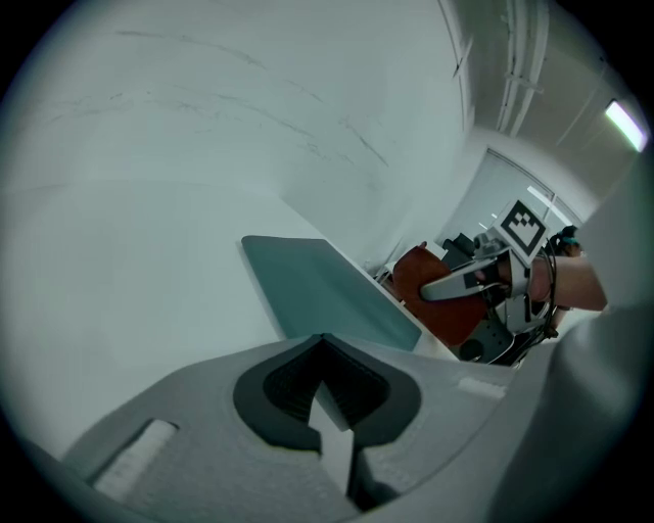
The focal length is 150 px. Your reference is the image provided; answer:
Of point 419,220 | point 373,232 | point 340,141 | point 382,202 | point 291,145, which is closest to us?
point 291,145

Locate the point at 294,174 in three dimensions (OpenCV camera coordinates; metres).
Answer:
(-0.101, -0.261, 0.434)

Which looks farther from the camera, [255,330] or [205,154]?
[205,154]

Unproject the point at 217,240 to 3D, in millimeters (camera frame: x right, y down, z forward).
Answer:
(-133, -22, 162)

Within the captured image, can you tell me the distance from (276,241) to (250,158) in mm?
286

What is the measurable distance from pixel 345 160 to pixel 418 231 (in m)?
1.54

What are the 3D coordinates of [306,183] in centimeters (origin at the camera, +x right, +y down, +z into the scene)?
(-7.2, -25.2, 48.1)

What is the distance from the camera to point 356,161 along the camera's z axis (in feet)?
1.83

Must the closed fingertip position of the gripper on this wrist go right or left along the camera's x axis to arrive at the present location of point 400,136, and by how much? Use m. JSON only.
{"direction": "right", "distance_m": 0.348}

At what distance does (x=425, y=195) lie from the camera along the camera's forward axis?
4.112ft

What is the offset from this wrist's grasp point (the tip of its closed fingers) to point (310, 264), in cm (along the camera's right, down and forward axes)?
(-3.0, -4.7, 8.3)

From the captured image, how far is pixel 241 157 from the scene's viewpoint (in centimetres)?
30.7

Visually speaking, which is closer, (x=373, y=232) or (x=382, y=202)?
(x=382, y=202)

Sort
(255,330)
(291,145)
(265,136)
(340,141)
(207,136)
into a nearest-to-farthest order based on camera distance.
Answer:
(255,330) → (207,136) → (265,136) → (291,145) → (340,141)

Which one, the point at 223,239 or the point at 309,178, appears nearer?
the point at 223,239

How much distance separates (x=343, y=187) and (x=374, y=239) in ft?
1.97

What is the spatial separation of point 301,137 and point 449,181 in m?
2.08

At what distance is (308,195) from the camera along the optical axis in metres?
0.52

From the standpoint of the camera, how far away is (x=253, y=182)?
1.207 ft

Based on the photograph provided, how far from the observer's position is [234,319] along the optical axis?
0.10 metres

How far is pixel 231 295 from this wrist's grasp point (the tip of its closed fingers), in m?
0.09

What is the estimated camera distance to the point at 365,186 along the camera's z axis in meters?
0.69

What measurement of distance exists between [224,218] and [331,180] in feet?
1.46

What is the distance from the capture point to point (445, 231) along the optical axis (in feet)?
5.76

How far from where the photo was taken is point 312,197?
53.8 centimetres

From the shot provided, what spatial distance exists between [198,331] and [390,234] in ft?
4.43
